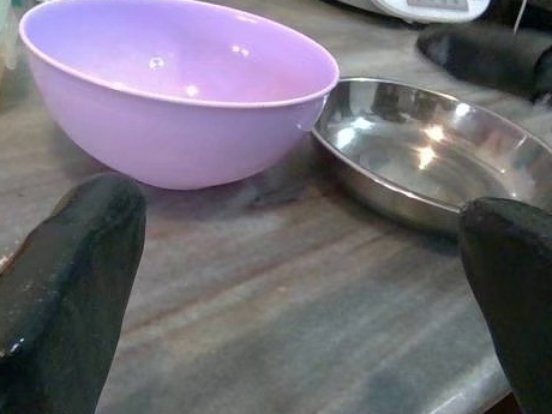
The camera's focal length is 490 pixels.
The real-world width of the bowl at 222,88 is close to 12.0cm.
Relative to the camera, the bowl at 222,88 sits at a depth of 29.2cm.
